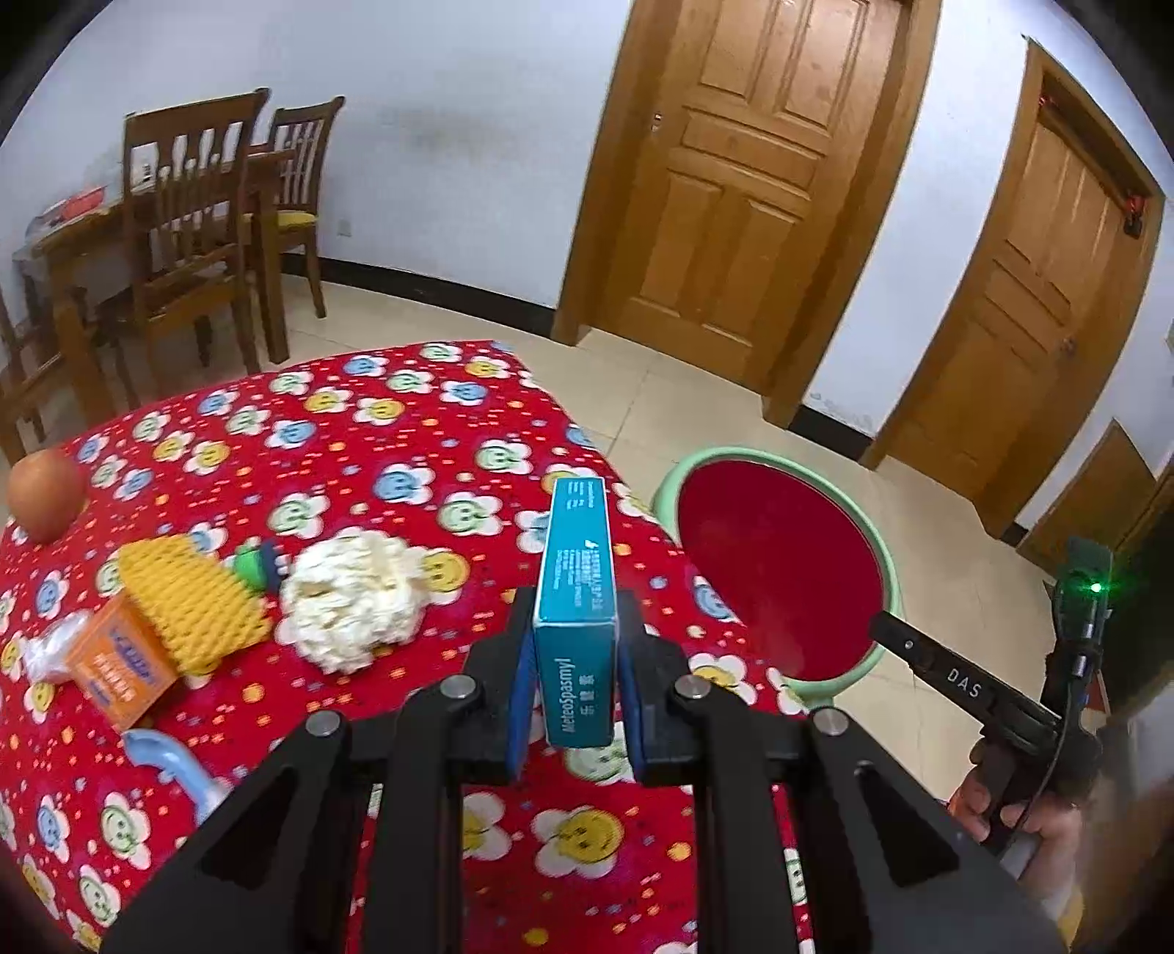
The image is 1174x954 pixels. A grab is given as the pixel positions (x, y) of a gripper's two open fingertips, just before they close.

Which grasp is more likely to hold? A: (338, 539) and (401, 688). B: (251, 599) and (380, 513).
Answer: A

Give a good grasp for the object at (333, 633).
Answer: [[285, 654], [423, 555]]

